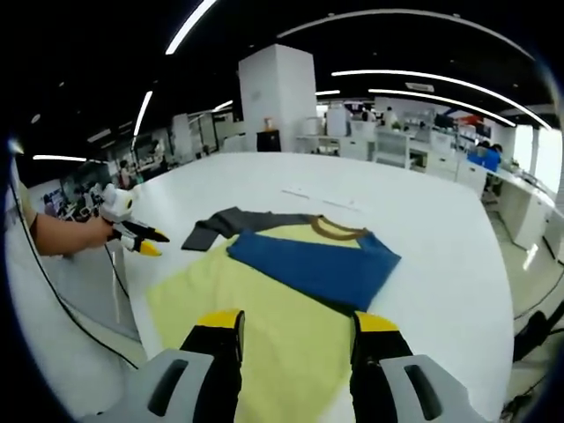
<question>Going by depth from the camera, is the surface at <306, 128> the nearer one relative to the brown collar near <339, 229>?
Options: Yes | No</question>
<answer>No</answer>
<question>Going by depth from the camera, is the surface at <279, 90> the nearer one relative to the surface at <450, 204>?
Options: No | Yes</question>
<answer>No</answer>
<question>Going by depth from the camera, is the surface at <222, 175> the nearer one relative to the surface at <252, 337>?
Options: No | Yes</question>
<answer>No</answer>
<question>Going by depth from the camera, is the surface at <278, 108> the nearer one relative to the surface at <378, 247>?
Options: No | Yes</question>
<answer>No</answer>
